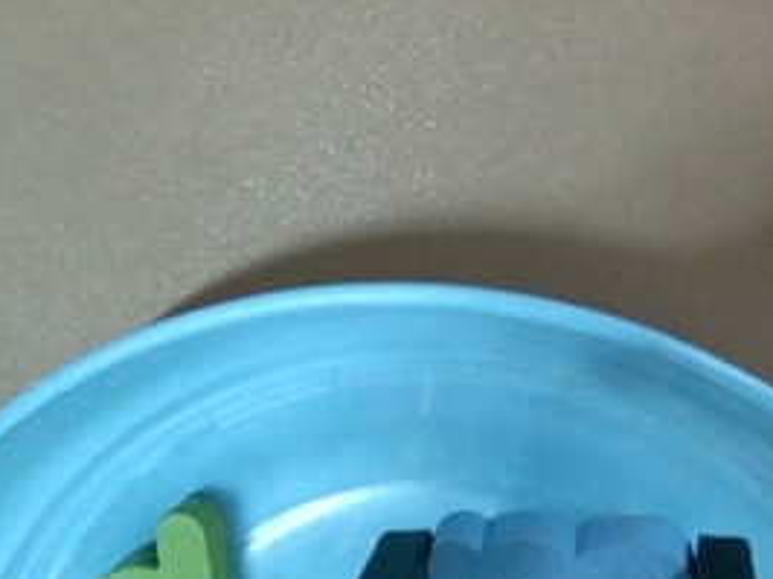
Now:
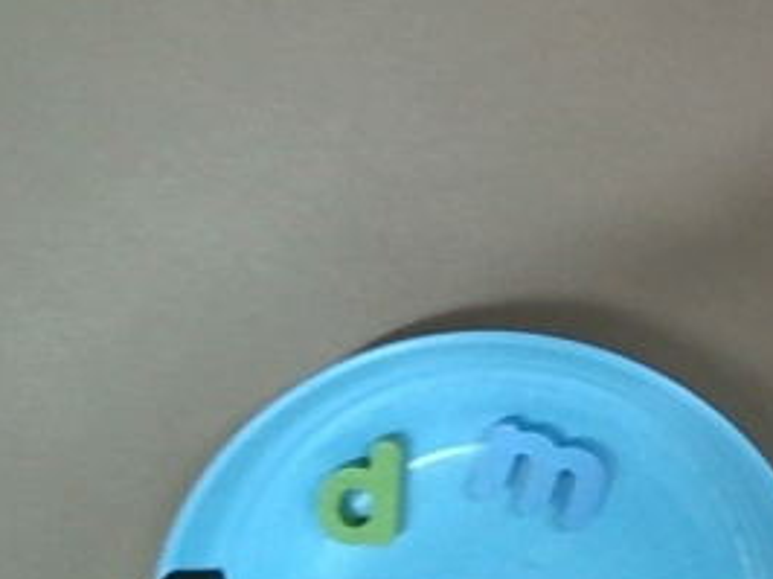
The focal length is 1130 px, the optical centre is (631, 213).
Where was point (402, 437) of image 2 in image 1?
[215, 500]
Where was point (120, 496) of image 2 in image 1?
out of view
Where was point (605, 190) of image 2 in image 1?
out of view
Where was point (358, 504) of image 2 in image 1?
out of view
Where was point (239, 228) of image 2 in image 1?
out of view
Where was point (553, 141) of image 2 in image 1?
out of view
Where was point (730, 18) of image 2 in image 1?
out of view
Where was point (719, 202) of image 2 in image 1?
out of view
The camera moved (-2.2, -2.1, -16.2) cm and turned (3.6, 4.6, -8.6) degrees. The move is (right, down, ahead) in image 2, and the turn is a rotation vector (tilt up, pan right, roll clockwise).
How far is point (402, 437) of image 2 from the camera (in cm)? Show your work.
Same point in image 1: (215, 500)
Lens distortion: small
Corrected for the turn = (215, 500) rotated by (-3.6, -4.6, 8.6) degrees = (54, 512)
Parallax in x = 54 - 402 = -348 px
Pixels from centre = 54 - 631 = -577 px
Depth = (focal length * move right - pixels from centre * move ahead) / parallax = (1130 * (-2.2) - (-577) * (-16.2)) / (-348) = (-2486 - 9347.4) / (-348) = -11833.4 / (-348) = 34.0 cm
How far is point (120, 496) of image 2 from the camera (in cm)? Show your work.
Same point in image 1: out of view, so can't triangulate
Depth ≈ 34.6 cm
